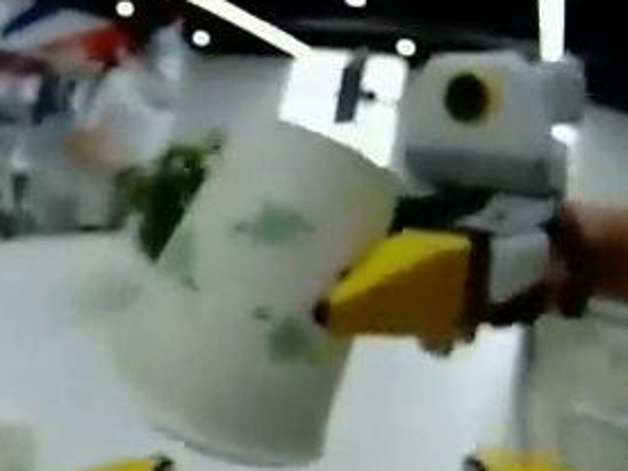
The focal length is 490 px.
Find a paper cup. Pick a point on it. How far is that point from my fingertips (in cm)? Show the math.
Where the fingertips would meet: pixel (297, 442), depth ≈ 12.4 cm
Paper cup: pixel (219, 337), depth ≈ 11.6 cm
Ahead = object depth − fingertip depth = 11.6 − 12.4 = -0.8 cm
Right of the fingertips ≈ -1.9 cm
Down from the fingertips ≈ -3.0 cm
Total distance = √(ahead² + right² + down²) = √((-0.8)² + (-1.9)² + (-3.0)²) = 3.6 cm
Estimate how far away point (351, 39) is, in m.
5.75
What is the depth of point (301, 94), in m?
6.12
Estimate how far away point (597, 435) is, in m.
1.09
